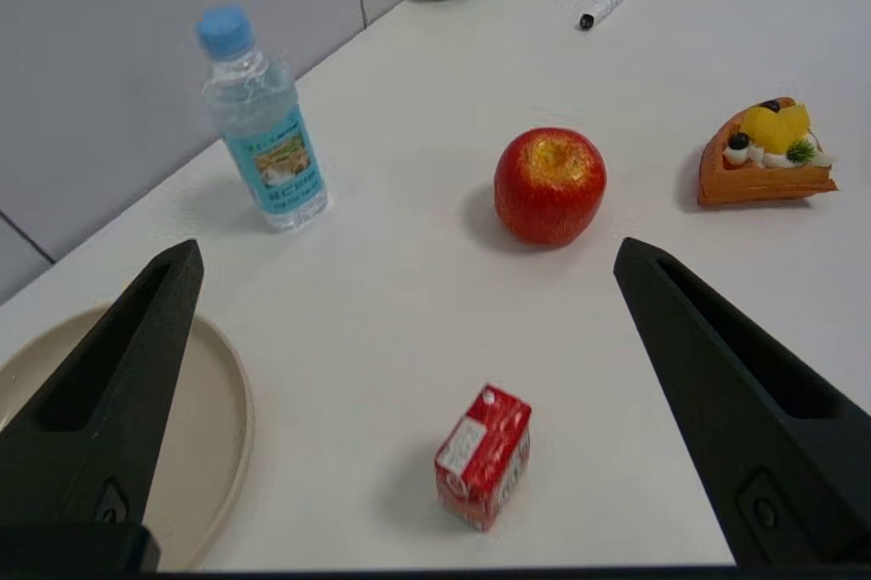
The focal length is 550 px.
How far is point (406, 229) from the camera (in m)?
0.44
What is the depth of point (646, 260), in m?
0.11
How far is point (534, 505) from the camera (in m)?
0.31
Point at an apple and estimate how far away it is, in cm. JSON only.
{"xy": [549, 170], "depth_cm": 37.3}
